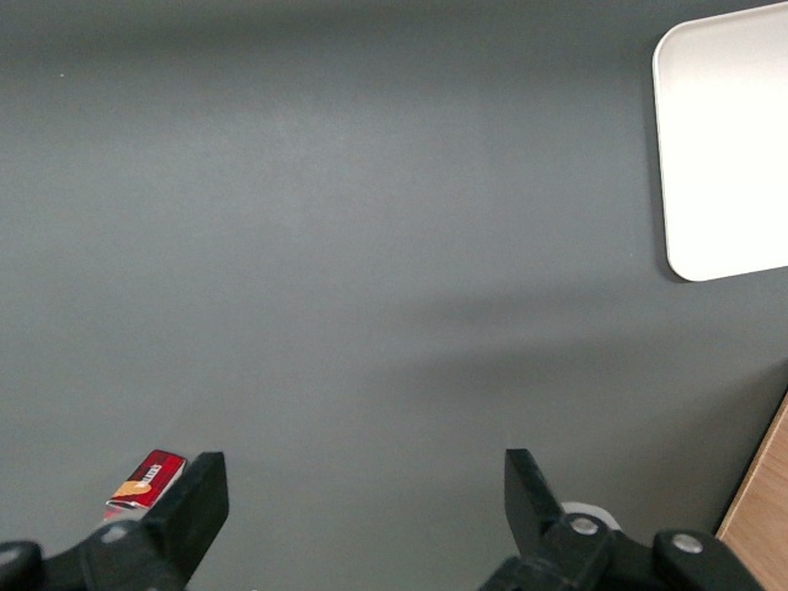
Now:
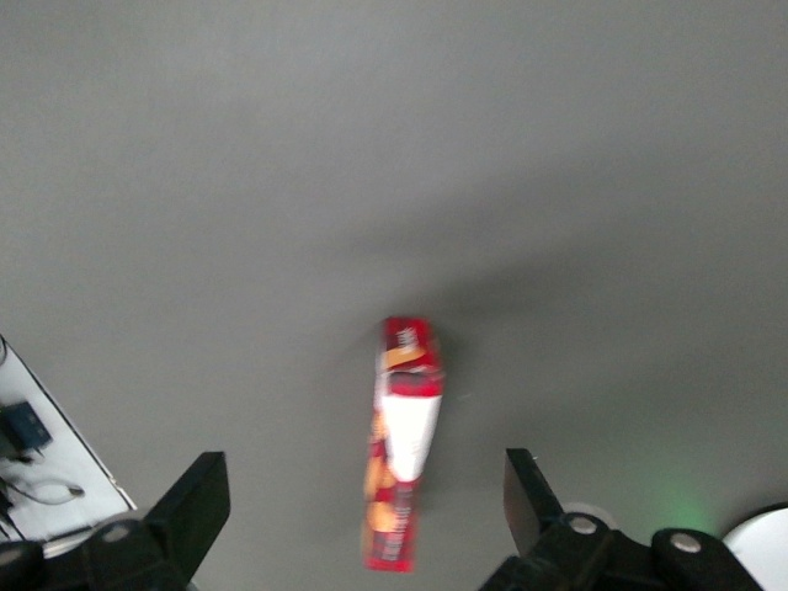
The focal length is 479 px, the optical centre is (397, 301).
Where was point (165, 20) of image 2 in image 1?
[33, 218]
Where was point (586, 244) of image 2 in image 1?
[310, 433]
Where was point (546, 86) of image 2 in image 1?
[289, 320]
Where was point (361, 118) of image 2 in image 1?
[157, 310]
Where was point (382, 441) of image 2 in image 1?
hidden
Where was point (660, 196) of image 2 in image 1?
[366, 411]
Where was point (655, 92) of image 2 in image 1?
[364, 341]
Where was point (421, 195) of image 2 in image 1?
[192, 370]
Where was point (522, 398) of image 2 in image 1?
[251, 540]
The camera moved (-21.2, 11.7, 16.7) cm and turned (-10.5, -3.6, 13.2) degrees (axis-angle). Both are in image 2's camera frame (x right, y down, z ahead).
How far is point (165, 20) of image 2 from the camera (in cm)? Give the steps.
Match in image 1: (33, 218)
Lens distortion: small
Without the rotation = (33, 218) rotated by (10.5, 3.6, -13.2) degrees = (49, 213)
Parallax in y = 213 − 20 = 193 px
Pixels from centre = 213 − 301 = -88 px
Depth = (focal length × move down − pixels from centre × move ahead) ÷ parallax = (479 × 11.7 − (-88) × 16.7) ÷ 193 = (5604.3 − (-1469.6)) ÷ 193 = 7073.9 ÷ 193 = 36.7 cm
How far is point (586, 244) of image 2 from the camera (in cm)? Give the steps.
Match in image 1: (310, 433)
Lens distortion: small
Without the rotation = (310, 433) rotated by (10.5, 3.6, -13.2) degrees = (364, 354)
Parallax in x = 364 − 586 = -222 px
Pixels from centre = 364 − 397 = -33 px
Depth = (focal length × move right − pixels from centre × move ahead) ÷ parallax = (479 × (-21.2) − (-33) × 16.7) ÷ (-222) = (-10154.8 − (-551.1)) ÷ (-222) = -9603.7 ÷ (-222) = 43.3 cm
